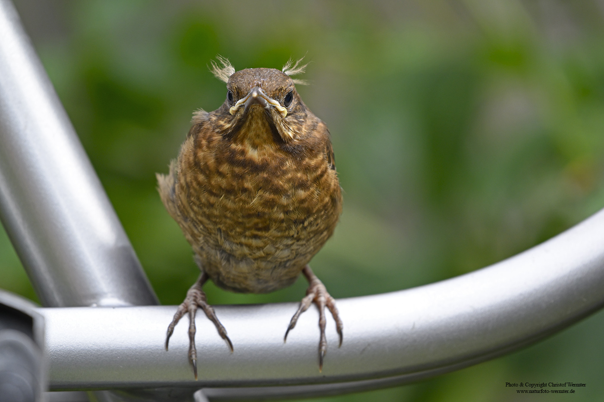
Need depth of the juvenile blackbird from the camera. About 34.1 centimetres from the camera.
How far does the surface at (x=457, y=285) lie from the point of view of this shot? That's 29.3 centimetres.
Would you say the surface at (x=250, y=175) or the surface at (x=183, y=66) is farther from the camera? The surface at (x=183, y=66), by depth.
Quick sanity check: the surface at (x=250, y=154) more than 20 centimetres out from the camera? Yep.
